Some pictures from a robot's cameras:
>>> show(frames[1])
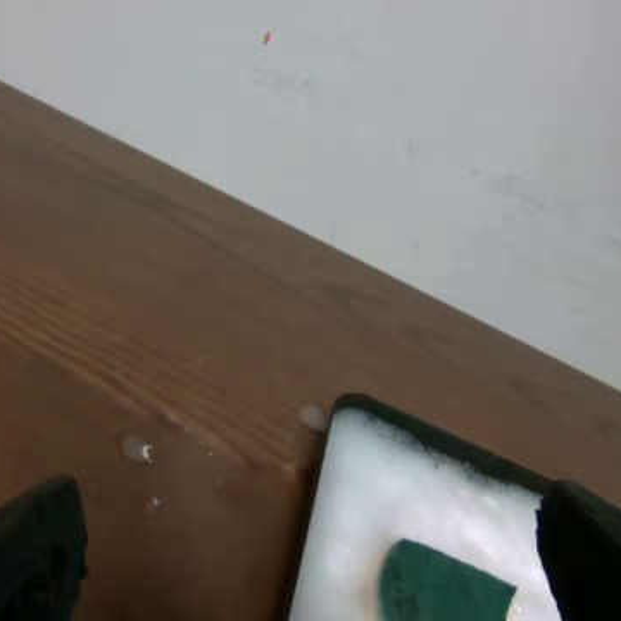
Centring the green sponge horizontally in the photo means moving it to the left.
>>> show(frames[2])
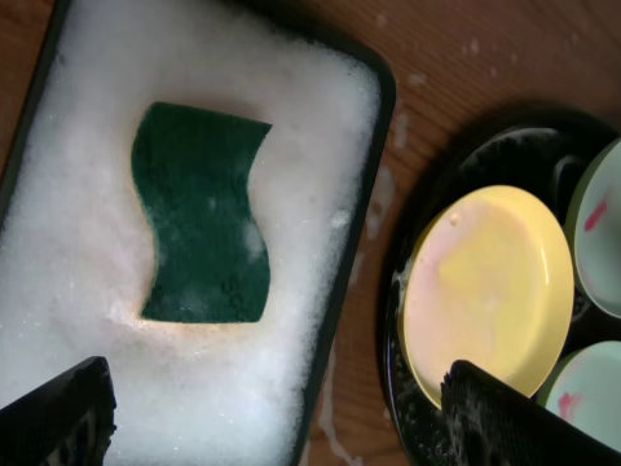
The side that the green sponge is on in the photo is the left.
